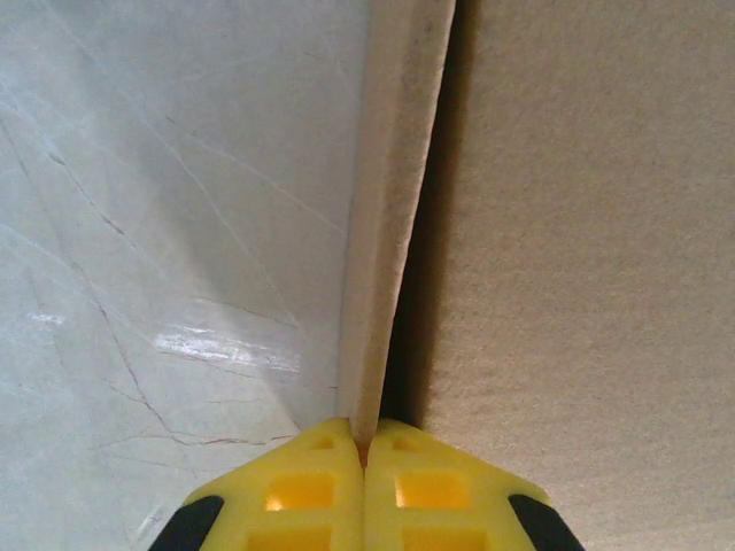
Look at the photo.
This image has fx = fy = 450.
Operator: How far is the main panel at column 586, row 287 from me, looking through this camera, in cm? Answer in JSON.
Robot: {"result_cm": 11.4}
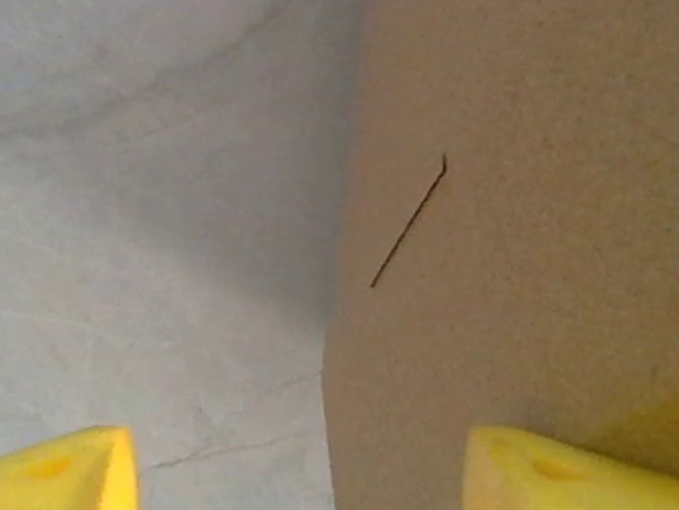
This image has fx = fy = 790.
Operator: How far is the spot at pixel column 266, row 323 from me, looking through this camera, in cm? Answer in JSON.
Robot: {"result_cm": 24.3}
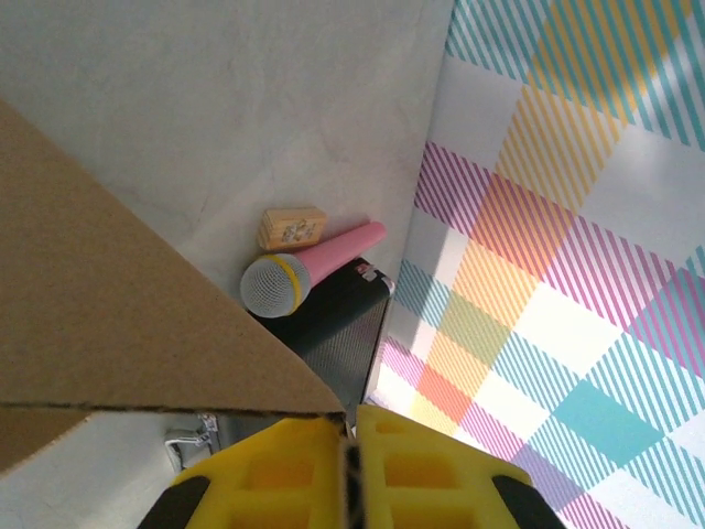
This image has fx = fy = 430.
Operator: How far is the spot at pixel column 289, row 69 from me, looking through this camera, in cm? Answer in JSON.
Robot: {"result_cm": 27.7}
